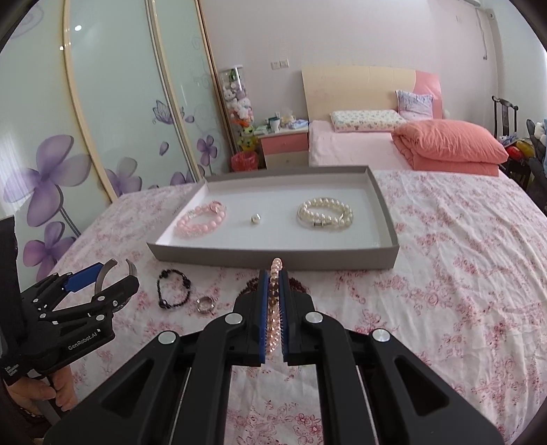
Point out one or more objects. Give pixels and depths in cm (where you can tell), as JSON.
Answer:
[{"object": "bedspread", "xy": [449, 274], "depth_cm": 17.8}, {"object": "pink pearl strand", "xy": [274, 309]}]

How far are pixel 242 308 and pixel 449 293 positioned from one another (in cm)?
21.6

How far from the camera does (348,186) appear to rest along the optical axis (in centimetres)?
35.5

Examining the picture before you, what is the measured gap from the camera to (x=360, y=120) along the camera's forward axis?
1522 mm

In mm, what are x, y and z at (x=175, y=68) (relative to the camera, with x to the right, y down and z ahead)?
(-764, -1195, 1239)

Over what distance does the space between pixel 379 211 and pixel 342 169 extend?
119 millimetres

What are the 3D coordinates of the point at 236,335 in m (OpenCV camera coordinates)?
(-0.014, 0.042, 0.071)

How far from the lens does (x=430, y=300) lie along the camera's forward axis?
165 millimetres

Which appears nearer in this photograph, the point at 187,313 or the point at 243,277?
the point at 187,313

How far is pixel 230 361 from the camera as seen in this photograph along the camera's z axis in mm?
61

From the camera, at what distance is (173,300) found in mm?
228

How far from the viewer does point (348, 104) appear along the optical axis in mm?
1777

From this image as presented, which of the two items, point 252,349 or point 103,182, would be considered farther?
point 103,182

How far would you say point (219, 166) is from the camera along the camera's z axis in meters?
2.031

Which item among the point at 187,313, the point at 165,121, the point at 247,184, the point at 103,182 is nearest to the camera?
the point at 187,313

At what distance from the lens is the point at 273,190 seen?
1.269ft

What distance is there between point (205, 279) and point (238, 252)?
2.31 inches

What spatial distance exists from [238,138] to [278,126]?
45.6cm
